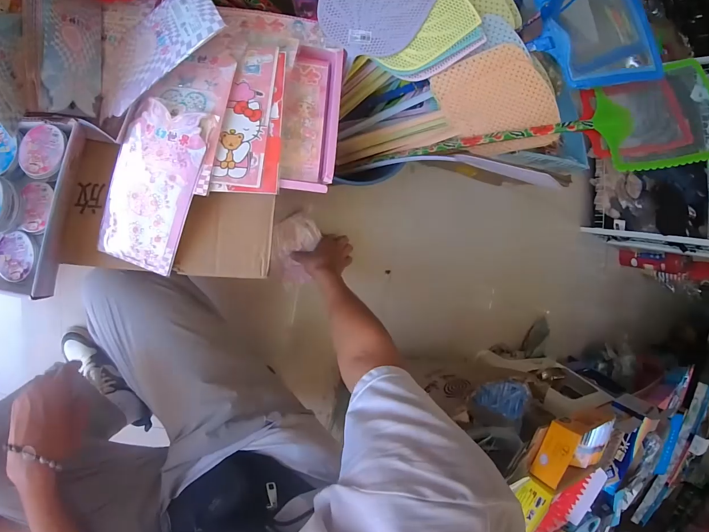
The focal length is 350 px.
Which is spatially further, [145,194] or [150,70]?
[145,194]

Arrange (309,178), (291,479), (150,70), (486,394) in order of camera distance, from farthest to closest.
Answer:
1. (486,394)
2. (309,178)
3. (291,479)
4. (150,70)

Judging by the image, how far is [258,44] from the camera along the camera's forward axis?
1.184ft

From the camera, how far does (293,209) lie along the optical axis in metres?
0.759

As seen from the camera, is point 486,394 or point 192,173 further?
point 486,394

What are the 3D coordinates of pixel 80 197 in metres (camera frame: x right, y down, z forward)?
(-0.349, -0.088, 0.347)

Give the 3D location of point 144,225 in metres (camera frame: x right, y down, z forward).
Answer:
(-0.249, -0.048, 0.366)

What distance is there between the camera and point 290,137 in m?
0.427

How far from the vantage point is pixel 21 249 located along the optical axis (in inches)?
11.15

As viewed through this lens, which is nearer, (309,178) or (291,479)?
(291,479)

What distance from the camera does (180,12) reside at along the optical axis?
0.280 m

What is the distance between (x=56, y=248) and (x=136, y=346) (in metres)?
0.183

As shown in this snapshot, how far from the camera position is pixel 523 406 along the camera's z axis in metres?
0.680

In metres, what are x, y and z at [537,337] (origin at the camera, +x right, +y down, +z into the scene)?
(0.657, 0.249, 1.108)

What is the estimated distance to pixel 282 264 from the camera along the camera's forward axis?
0.793 meters

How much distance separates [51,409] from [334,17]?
581 millimetres

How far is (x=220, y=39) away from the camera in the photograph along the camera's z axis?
344 millimetres

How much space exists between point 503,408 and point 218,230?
0.663m

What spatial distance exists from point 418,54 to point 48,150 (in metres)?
0.494

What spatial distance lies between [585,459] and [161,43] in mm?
1103

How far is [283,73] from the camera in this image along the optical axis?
38.0cm

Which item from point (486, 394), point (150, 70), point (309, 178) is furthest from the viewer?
point (486, 394)

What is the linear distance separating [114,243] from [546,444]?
34.73 inches
